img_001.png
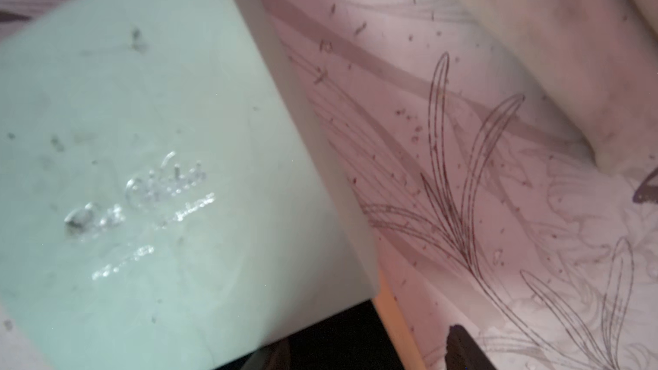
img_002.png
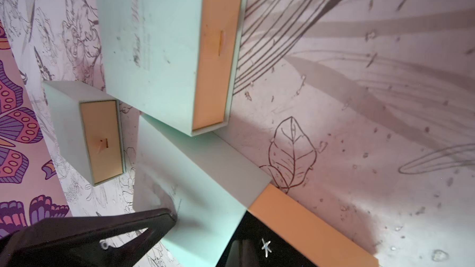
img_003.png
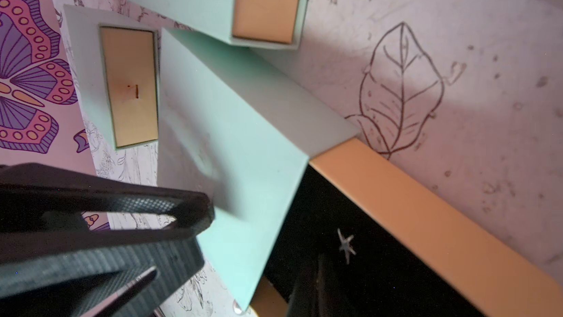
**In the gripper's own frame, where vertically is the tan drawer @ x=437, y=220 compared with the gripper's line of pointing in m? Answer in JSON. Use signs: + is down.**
{"down_m": -0.04}

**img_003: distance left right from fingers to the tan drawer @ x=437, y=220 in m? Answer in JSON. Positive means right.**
{"right_m": 0.03}

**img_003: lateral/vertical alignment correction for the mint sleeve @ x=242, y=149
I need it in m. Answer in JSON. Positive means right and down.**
{"right_m": -0.03, "down_m": -0.05}

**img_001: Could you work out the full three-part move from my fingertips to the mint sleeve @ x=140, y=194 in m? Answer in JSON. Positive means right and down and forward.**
{"right_m": -0.06, "down_m": -0.05, "forward_m": 0.00}

